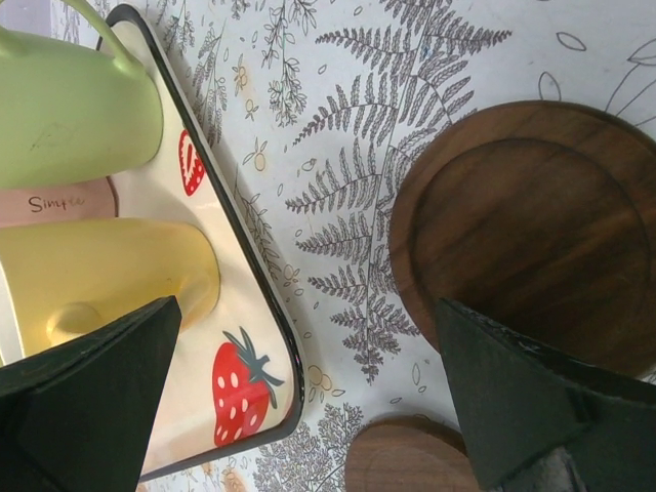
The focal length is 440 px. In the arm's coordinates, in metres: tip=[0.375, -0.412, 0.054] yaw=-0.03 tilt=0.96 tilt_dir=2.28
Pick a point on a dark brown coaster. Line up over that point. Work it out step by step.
Dark brown coaster: pixel (550, 230)
Going straight down, the gripper lands at: (378, 281)
Error right in the picture ≈ 0.062 m
Error up in the picture ≈ 0.029 m
Picture right, in the arm's axes = (cos(yaw), sin(yaw)) = (cos(-0.03), sin(-0.03)) = (1.000, -0.030)
Picture up, in the arm's axes = (-sin(yaw), cos(yaw)) = (0.030, 1.000)
Move = error right × picture right + error up × picture up = 0.062 × (1.000, -0.030) + 0.029 × (0.030, 1.000) = (0.063, 0.027) m
Target = tip + move = (0.375, -0.412) + (0.063, 0.027) = (0.438, -0.385) m
Distance to move = √(0.063² + 0.027²) = 0.069 m
Lined up before the move (within 0.02 m)? 0.069 ≥ 0.02, so no
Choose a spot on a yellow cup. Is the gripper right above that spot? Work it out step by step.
Yellow cup: pixel (73, 272)
Going straight down, the gripper lands at: (378, 281)
Error right in the picture ≈ -0.106 m
Error up in the picture ≈ -0.001 m
Picture right, in the arm's axes = (cos(yaw), sin(yaw)) = (cos(-0.03), sin(-0.03)) = (1.000, -0.030)
Picture up, in the arm's axes = (-sin(yaw), cos(yaw)) = (0.030, 1.000)
Move = error right × picture right + error up × picture up = -0.106 × (1.000, -0.030) + (-0.001) × (0.030, 1.000) = (-0.106, 0.002) m
Target = tip + move = (0.375, -0.412) + (-0.106, 0.002) = (0.269, -0.410) m
Distance to move = √((-0.106)² + 0.002²) = 0.106 m
Lined up (within 0.02 m)? 0.106 ≥ 0.02, so no
